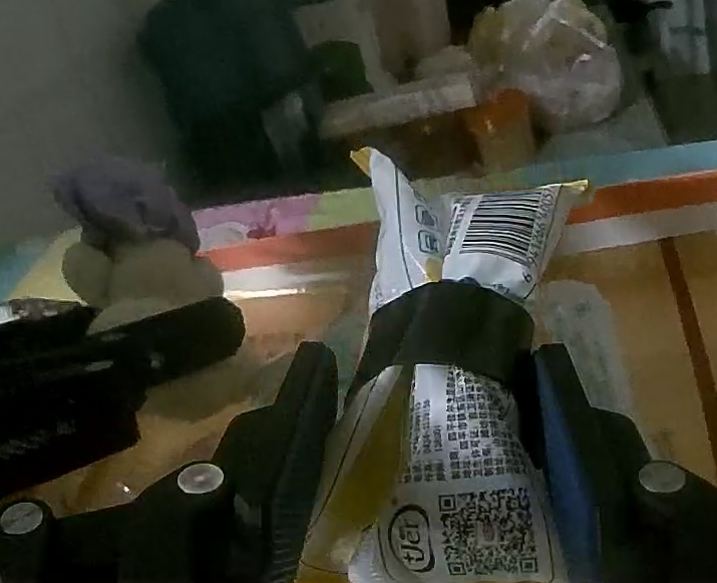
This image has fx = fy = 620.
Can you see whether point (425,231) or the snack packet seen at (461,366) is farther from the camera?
Point (425,231)

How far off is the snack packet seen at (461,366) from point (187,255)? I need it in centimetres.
13.0 centimetres

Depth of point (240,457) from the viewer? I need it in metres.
0.086 metres

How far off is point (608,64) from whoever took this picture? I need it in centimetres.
84.9 centimetres

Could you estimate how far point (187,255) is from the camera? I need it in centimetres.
20.9 centimetres

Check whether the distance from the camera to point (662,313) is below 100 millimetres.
No

